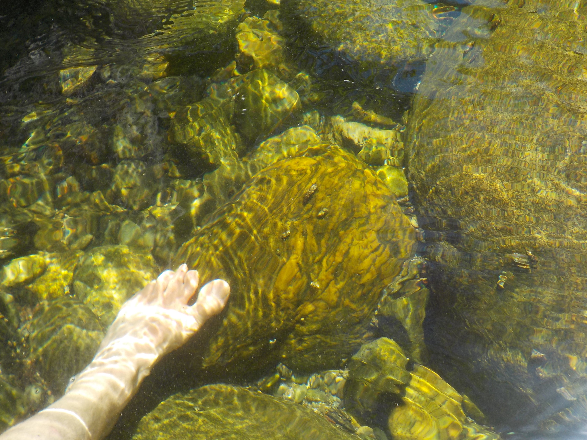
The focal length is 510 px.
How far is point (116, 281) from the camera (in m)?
0.815
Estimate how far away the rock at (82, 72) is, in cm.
130.0
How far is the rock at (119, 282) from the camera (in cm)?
87.5
